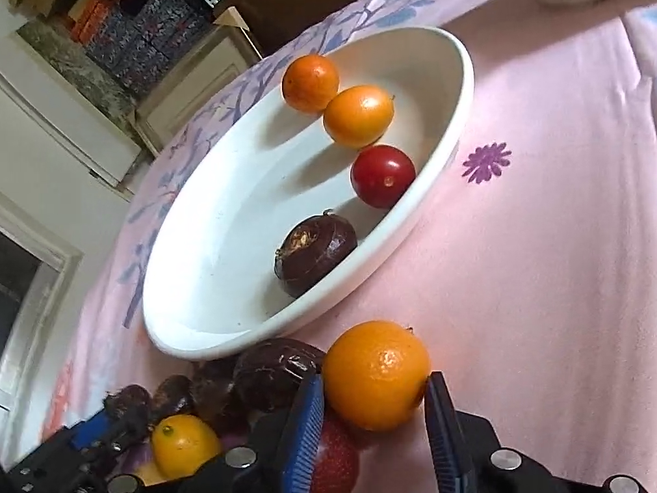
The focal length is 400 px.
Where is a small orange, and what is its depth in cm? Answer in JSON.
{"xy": [377, 366], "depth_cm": 11.7}
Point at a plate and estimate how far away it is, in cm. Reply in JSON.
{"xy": [215, 298], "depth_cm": 23.6}
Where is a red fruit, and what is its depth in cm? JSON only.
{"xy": [338, 460], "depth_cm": 11.8}
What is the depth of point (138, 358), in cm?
29.0
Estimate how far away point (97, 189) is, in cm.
120.2
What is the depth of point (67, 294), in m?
1.054
